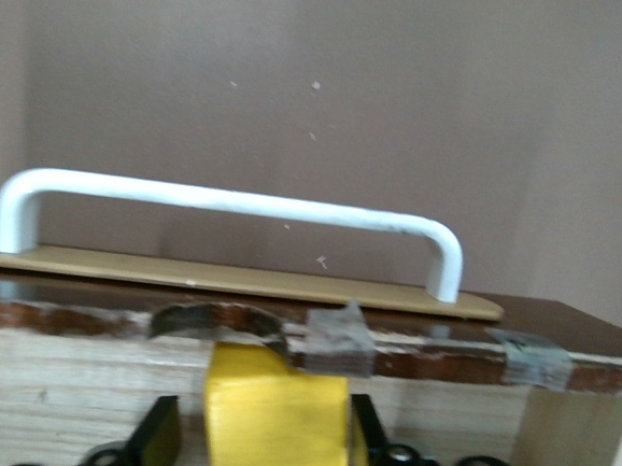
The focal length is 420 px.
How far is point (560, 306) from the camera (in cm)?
19.5
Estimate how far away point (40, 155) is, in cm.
27.4
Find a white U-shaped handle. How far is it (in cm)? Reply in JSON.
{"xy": [17, 203], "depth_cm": 13.5}
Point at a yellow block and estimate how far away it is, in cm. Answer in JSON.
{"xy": [276, 419], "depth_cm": 13.4}
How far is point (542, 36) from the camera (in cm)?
27.8
